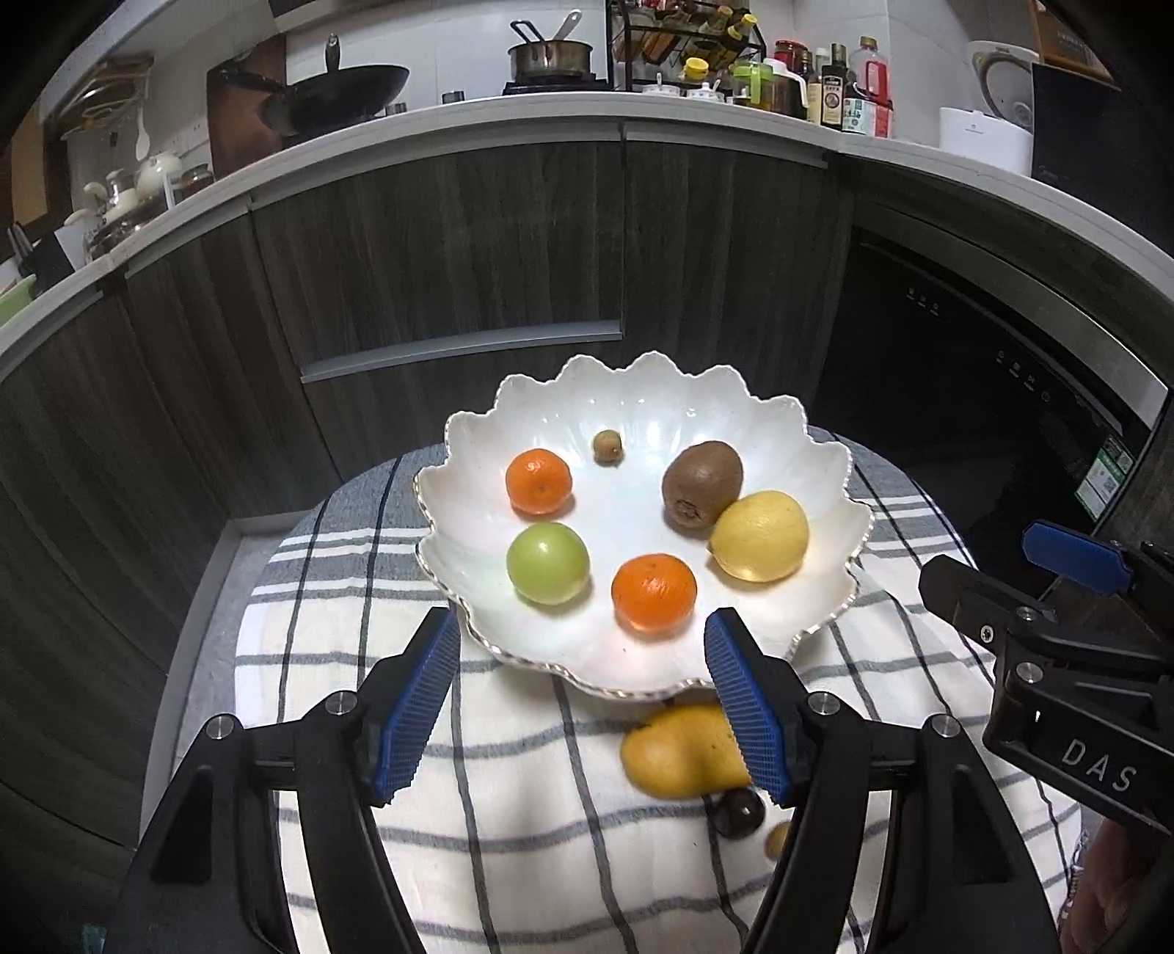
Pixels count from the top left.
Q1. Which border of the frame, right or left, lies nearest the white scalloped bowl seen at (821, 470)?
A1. Right.

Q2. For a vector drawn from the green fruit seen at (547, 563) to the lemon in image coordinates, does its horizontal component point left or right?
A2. Right.

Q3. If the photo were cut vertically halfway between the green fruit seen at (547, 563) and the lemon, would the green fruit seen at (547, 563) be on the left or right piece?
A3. Left.

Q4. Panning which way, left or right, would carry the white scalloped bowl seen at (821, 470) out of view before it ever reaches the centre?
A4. Left.

